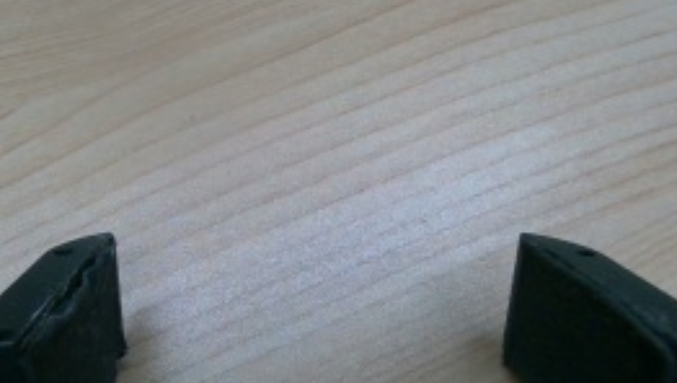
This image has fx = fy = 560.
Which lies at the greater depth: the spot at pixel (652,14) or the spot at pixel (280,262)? spot at pixel (652,14)
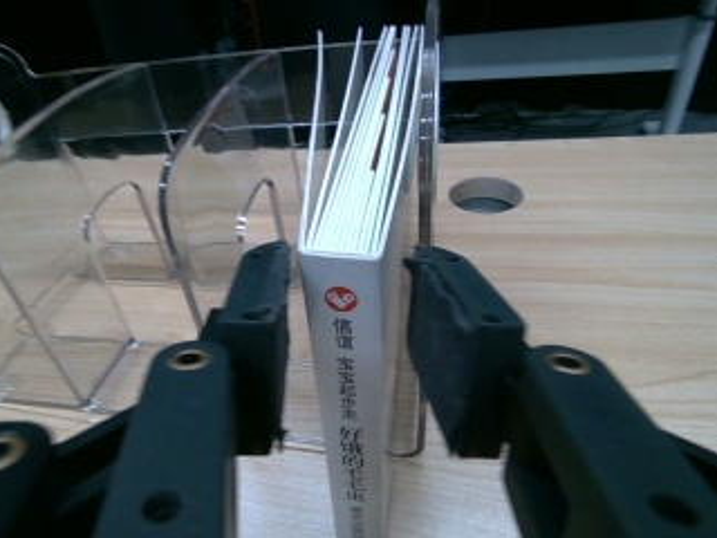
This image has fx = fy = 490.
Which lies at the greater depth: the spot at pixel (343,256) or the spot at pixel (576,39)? spot at pixel (576,39)
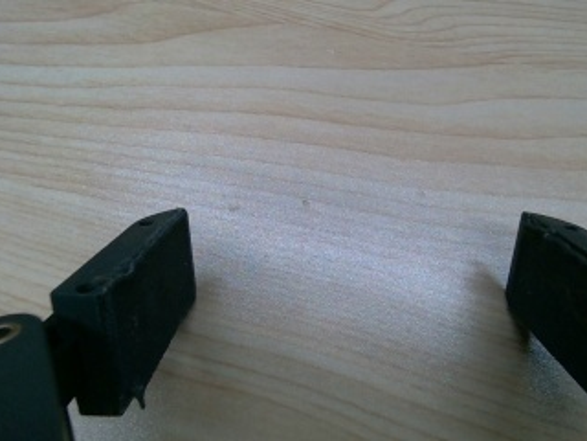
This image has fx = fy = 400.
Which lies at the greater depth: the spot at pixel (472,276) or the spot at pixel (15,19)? spot at pixel (15,19)
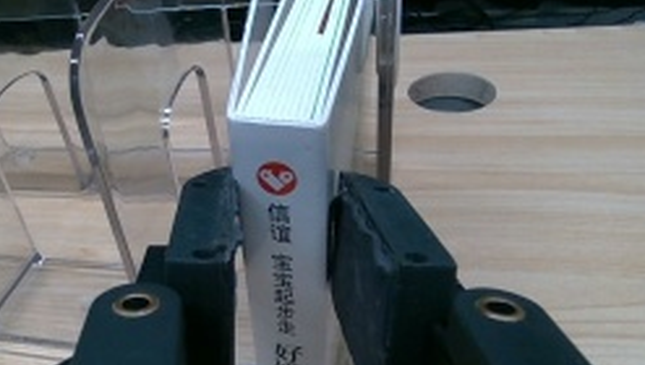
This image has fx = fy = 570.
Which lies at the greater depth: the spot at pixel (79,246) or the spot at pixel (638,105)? spot at pixel (638,105)
